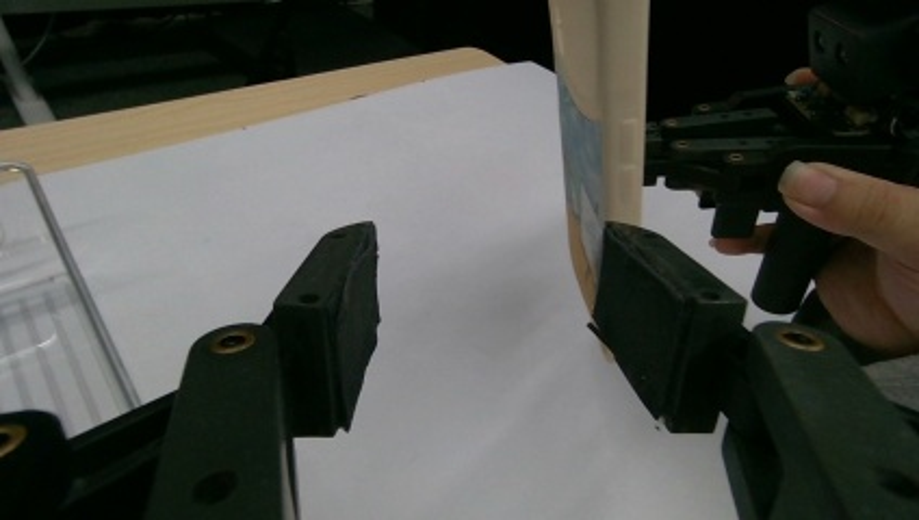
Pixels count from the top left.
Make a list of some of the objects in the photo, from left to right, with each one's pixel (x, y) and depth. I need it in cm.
- clear plastic tray: [57, 356], 23.0 cm
- white paper sheet: [488, 391], 26.5 cm

